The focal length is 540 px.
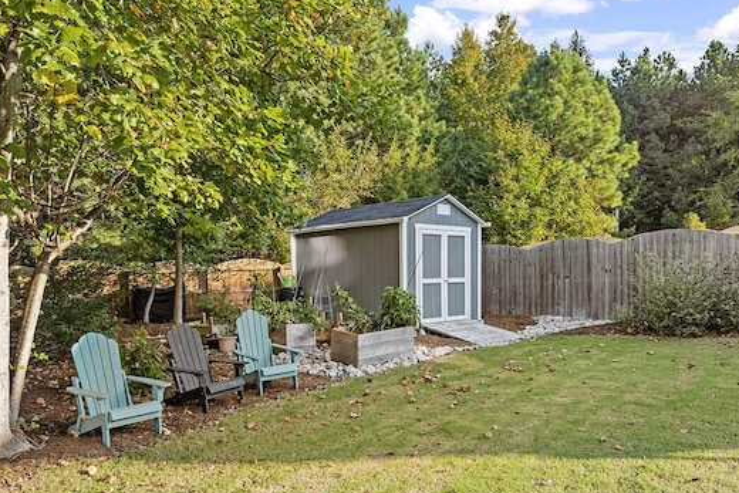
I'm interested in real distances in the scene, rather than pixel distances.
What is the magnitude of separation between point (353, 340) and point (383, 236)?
298 centimetres

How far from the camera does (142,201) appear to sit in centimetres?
440

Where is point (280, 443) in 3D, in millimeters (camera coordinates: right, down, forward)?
(-634, 1419, 3928)

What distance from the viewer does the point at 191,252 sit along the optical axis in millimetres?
9439

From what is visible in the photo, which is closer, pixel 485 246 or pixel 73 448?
pixel 73 448

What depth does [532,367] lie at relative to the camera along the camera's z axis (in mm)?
6224

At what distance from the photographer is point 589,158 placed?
18274mm

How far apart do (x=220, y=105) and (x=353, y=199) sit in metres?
13.0

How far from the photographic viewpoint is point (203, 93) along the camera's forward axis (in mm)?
3438

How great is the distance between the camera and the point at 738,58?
23.3 metres

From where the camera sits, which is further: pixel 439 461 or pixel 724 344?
pixel 724 344

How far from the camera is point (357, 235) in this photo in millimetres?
9821

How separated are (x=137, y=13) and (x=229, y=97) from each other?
723mm

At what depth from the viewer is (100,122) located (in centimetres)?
309

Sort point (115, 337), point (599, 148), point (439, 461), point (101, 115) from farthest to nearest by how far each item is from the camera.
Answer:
1. point (599, 148)
2. point (115, 337)
3. point (439, 461)
4. point (101, 115)

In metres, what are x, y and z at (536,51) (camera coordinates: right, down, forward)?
(7.01, -8.16, 22.41)

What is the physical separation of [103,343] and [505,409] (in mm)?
3290

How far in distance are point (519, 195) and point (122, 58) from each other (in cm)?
1335

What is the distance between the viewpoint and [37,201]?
13.2 feet

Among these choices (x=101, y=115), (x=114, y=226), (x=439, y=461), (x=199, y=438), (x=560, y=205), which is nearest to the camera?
(x=101, y=115)

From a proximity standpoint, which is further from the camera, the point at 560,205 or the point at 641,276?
the point at 560,205

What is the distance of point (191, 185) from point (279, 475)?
6.25 feet

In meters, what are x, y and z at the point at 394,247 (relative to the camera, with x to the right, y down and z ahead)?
(0.43, 0.02, 9.11)
